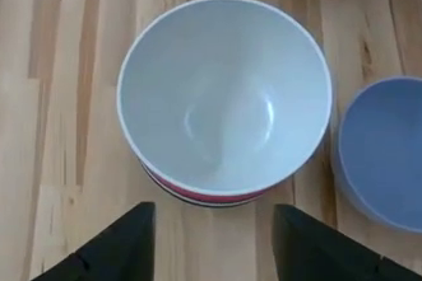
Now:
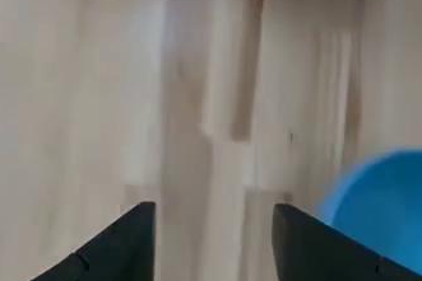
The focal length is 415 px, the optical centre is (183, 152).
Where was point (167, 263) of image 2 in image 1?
out of view
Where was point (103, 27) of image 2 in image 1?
out of view
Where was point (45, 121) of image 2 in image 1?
out of view
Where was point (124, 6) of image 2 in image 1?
[223, 268]
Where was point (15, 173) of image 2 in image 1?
out of view
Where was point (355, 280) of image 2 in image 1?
on the gripper
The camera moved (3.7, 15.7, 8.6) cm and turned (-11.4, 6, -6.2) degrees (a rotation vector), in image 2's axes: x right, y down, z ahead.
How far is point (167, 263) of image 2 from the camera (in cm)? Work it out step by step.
Match in image 1: out of view, so can't triangulate
Depth ≈ 34.0 cm
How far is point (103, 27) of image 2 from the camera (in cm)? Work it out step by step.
Match in image 1: out of view, so can't triangulate
Depth ≈ 34.2 cm
